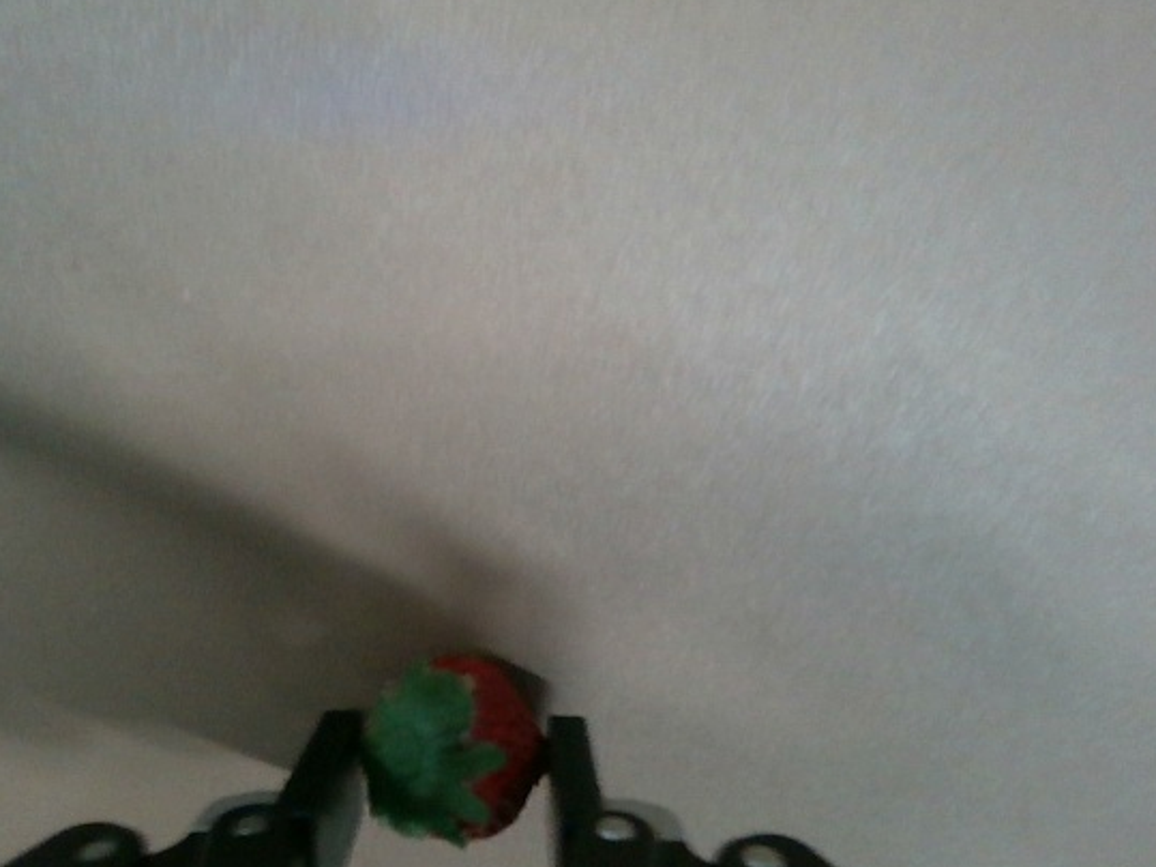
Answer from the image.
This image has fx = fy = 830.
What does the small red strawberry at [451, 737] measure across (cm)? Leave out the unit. 3.1
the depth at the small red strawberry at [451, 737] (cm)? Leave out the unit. 13.9
